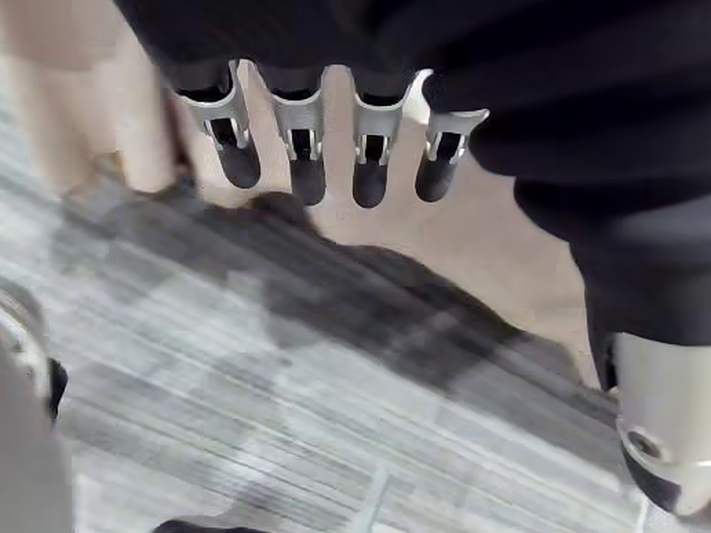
In camera coordinates, the spot at pixel 237,39 has a depth of 0.075 meters.
Measured from the camera, the farther of the spot at pixel 662,466 and the spot at pixel 273,356 is the spot at pixel 273,356.
From the viewpoint of this photo, the spot at pixel 681,251 is 0.052 meters away.
The spot at pixel 143,376 is at a depth of 0.526 meters.
In the comparison between the spot at pixel 281,449 and the spot at pixel 590,143, the closer to the camera is the spot at pixel 590,143.
The vector from the spot at pixel 237,39 to the spot at pixel 590,143 has a length of 0.062 meters.
